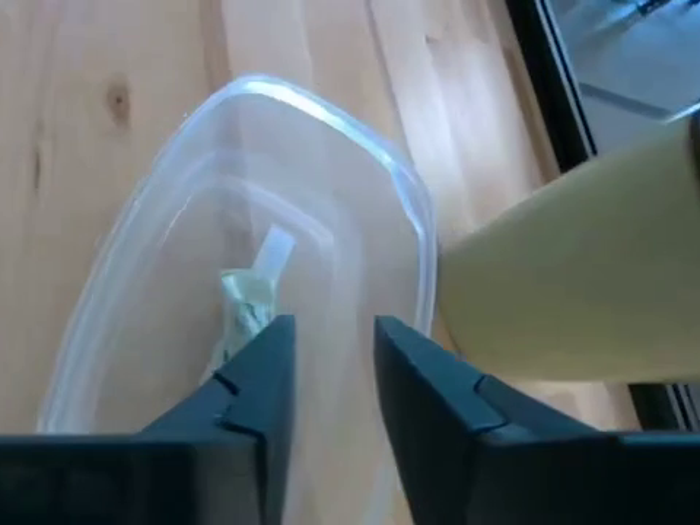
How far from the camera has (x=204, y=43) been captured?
201 millimetres

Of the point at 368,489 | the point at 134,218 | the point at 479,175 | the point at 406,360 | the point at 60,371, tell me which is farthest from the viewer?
the point at 479,175

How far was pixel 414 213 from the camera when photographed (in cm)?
17.9

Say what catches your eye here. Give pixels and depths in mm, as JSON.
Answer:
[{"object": "bin", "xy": [325, 314], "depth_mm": 193}]

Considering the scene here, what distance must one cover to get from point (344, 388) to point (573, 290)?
90 millimetres

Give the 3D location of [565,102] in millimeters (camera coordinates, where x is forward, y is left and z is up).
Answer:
(328, -141, 106)

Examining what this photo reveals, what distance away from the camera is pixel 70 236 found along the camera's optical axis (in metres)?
0.148

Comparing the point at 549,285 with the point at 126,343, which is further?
the point at 549,285

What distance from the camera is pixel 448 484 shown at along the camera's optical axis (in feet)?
0.235

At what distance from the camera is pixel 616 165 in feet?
0.557

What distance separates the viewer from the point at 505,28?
349mm

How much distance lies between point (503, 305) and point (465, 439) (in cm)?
14.3

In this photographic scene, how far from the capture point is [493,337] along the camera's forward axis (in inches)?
8.28

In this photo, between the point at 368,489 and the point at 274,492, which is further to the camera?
the point at 368,489

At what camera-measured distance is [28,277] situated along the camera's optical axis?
0.451 feet

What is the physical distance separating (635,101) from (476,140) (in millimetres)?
2770

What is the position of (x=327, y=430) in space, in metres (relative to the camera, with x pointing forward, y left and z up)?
(0.177, 0.009, -0.063)

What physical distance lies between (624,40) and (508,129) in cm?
304.6
